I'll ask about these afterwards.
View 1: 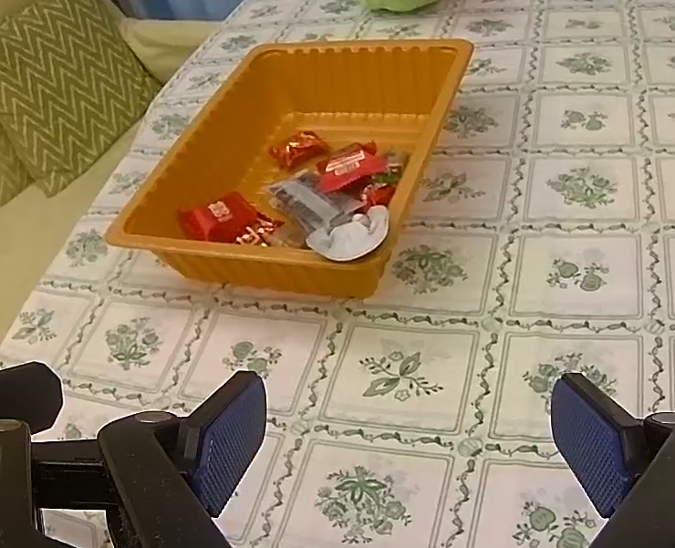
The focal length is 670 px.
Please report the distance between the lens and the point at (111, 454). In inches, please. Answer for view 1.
3.3 inches.
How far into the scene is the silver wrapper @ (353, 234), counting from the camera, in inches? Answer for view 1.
15.2 inches.
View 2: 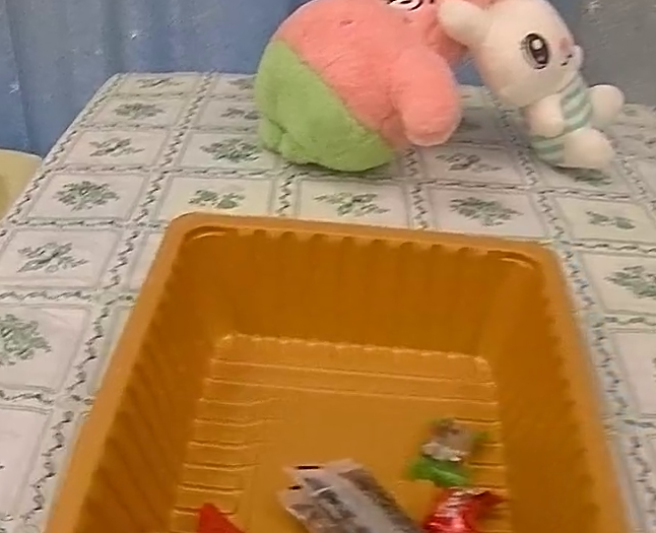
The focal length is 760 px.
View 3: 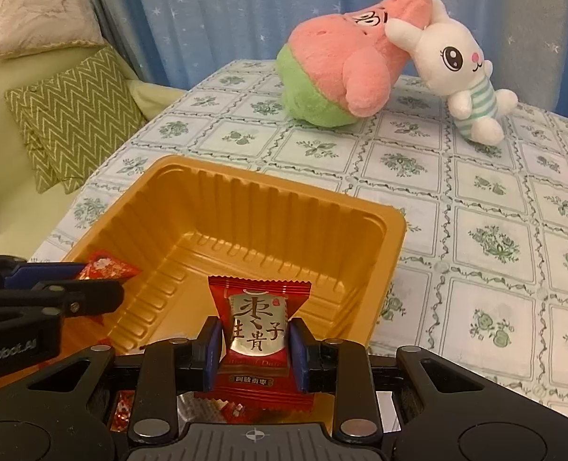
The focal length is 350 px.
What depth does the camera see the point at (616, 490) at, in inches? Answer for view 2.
10.7 inches.
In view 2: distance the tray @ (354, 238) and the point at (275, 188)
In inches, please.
7.2 inches.
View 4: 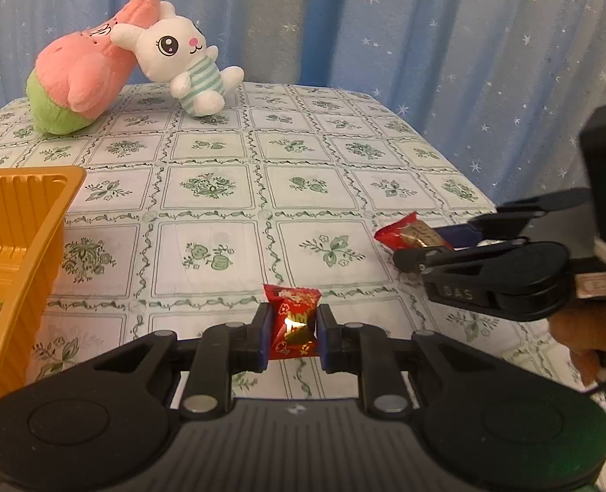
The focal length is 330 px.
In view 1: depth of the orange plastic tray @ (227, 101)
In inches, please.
22.8 inches.
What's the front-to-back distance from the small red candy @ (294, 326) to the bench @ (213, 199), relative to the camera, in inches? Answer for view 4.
5.6 inches.
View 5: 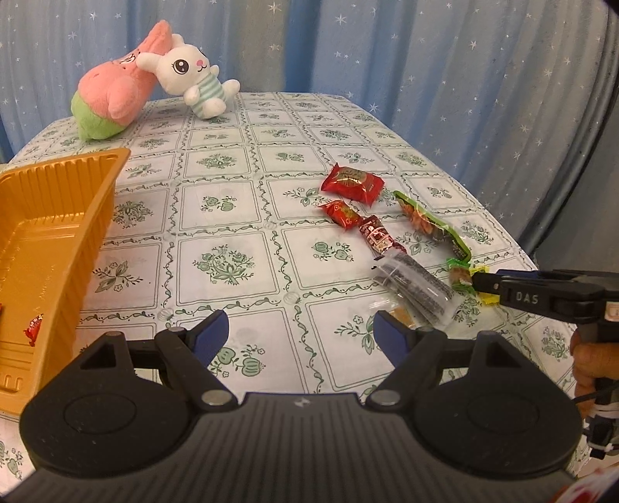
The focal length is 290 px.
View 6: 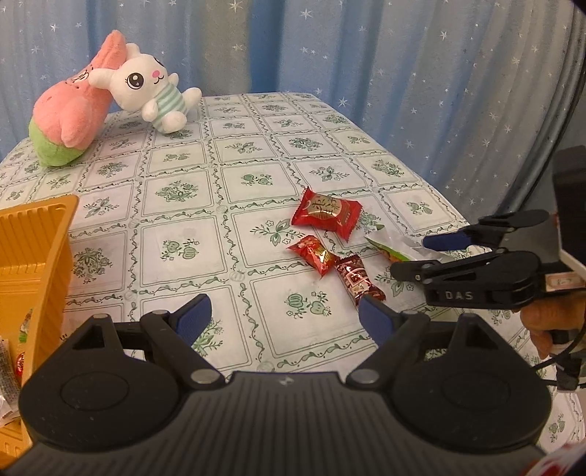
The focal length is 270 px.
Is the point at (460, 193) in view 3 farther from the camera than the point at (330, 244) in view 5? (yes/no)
Yes.
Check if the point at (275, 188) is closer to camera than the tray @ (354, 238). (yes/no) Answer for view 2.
No.
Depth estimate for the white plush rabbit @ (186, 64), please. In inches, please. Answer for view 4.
14.2 inches.
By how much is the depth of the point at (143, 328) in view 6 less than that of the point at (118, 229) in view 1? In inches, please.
15.5 inches.
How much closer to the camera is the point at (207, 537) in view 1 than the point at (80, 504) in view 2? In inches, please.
7.4 inches.
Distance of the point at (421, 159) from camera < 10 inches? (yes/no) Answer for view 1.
No.
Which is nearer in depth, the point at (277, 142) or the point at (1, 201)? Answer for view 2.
The point at (277, 142).
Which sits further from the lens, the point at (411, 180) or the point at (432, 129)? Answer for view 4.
The point at (432, 129).
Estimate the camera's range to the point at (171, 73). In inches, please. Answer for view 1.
57.2 inches.
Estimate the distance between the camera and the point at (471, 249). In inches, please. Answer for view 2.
16.3 inches.
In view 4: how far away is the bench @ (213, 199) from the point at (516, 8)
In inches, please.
31.3 inches.
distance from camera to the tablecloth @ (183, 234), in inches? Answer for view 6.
10.5 inches.
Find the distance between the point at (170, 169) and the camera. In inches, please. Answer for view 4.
12.2 inches.
